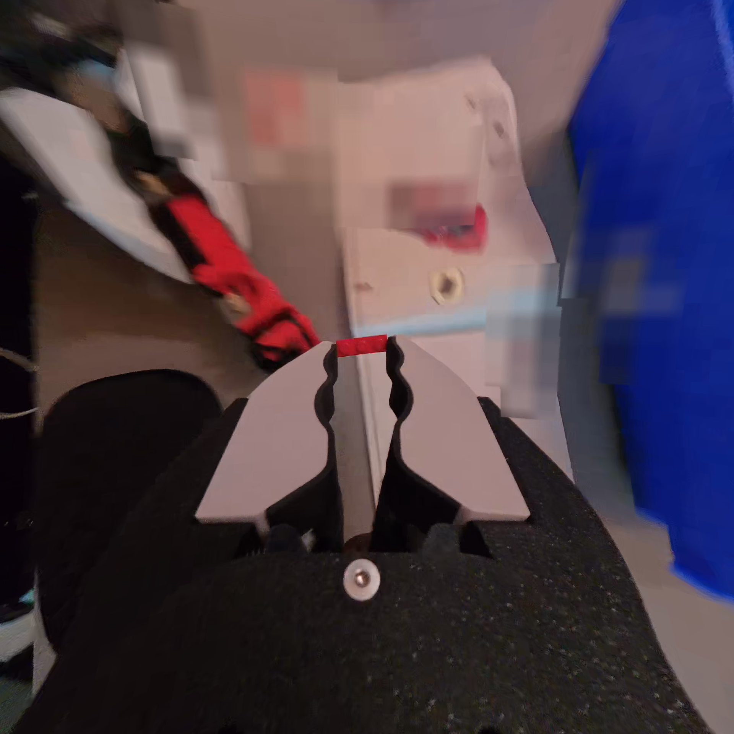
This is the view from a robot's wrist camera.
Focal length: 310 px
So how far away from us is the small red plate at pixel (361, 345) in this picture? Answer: approx. 14.2 centimetres
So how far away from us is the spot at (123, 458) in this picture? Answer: approx. 19.7 centimetres
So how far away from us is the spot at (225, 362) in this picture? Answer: approx. 21.9 centimetres
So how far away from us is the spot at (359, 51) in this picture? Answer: approx. 23.3 centimetres
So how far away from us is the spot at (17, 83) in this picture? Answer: approx. 12.7 centimetres
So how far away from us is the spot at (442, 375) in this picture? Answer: approx. 10.4 centimetres
